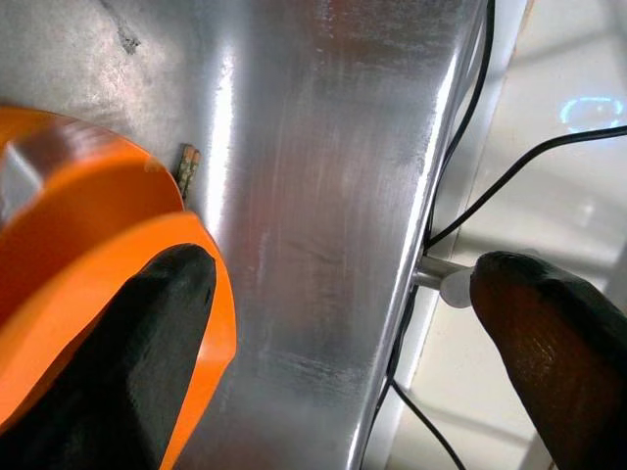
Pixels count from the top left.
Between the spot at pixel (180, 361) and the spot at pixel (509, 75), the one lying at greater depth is the spot at pixel (509, 75).
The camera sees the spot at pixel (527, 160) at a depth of 12.7 inches.
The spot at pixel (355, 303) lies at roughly 12.8 inches from the camera.
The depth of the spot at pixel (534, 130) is 13.6 inches.
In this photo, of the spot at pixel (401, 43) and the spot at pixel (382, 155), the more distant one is the spot at pixel (382, 155).
